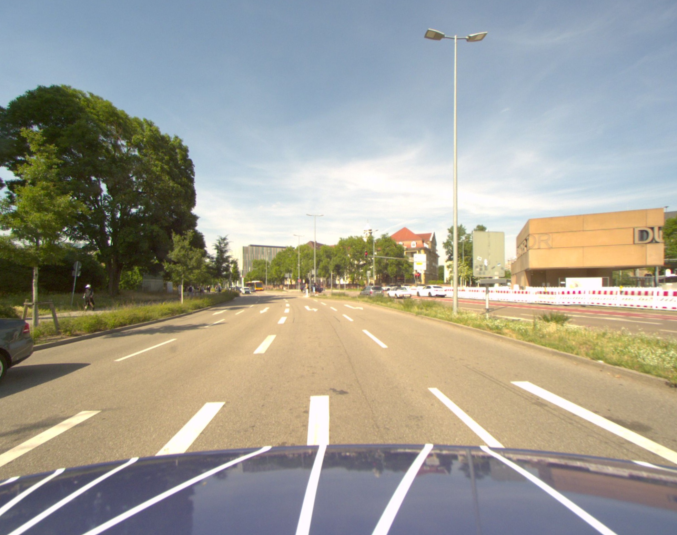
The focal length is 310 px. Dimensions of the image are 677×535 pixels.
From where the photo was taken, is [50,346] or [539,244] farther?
[539,244]

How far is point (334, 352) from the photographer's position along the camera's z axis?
759 centimetres

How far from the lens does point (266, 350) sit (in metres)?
7.97

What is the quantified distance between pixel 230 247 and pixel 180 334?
22.1m

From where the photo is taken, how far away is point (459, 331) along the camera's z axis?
10.2m

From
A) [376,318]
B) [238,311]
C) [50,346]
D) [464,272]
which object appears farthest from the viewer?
[464,272]

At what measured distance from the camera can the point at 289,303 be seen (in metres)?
28.4

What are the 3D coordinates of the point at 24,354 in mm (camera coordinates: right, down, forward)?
(-5669, 1561, 5253)

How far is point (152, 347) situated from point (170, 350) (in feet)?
3.21

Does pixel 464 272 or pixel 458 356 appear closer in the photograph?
pixel 458 356

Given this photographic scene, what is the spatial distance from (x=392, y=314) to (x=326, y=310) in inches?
193

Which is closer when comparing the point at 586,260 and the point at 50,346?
the point at 50,346

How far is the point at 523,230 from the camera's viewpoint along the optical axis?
35956 mm

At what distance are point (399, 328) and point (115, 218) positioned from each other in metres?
26.1

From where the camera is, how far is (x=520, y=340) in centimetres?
786

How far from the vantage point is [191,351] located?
818cm

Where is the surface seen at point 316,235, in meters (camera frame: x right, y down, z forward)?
(-3.63, -4.80, 47.98)

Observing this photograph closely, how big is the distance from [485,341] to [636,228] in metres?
28.7

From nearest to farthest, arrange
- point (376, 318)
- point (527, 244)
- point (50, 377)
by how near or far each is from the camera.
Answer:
point (50, 377) < point (376, 318) < point (527, 244)

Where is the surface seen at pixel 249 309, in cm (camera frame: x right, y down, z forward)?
(-664, 315, 2252)

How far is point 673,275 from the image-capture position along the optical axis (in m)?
54.7

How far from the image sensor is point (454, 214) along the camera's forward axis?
45.0ft

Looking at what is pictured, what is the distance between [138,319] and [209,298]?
12042 mm
